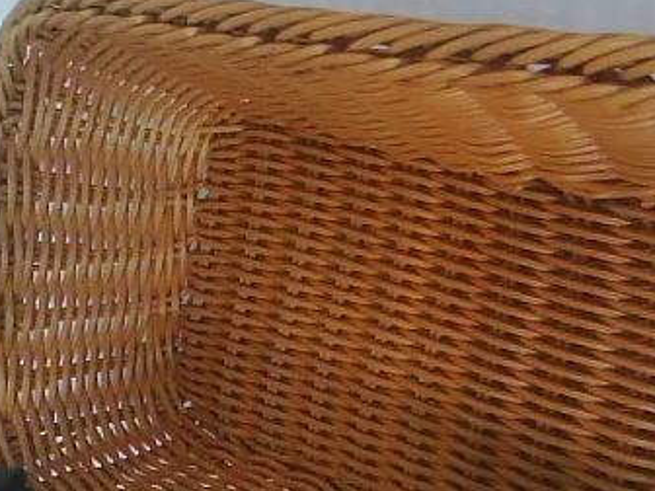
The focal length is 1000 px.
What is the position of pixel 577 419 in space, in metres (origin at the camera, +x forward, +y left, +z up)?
(0.292, -0.074, -0.052)

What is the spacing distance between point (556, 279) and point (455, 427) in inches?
2.34

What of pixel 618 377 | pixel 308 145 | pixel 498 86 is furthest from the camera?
pixel 308 145

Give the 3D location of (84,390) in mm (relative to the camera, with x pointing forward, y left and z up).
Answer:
(375, 89, -54)

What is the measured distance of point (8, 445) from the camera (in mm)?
358

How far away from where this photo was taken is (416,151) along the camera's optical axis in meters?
0.317

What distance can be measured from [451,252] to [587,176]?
5.6 cm

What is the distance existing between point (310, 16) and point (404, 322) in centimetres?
11.2

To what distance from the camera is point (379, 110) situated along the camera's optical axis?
28.9 cm

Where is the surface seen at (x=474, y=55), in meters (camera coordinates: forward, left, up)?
(0.229, -0.034, 0.043)

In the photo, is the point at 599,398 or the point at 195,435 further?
the point at 195,435

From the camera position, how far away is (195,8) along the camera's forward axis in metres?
0.288

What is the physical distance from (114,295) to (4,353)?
43 millimetres

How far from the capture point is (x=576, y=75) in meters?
0.212

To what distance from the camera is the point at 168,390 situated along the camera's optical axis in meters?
0.393

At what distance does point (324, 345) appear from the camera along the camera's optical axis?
13.76 inches

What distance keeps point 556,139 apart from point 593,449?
0.096 m

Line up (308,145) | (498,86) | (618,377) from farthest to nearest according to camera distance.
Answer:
(308,145) → (618,377) → (498,86)

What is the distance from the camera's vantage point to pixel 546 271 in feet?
0.982

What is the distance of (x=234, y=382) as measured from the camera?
37.5cm

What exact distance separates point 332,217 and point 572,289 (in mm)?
92

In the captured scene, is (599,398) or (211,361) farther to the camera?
(211,361)

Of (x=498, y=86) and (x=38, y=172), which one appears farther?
(x=38, y=172)
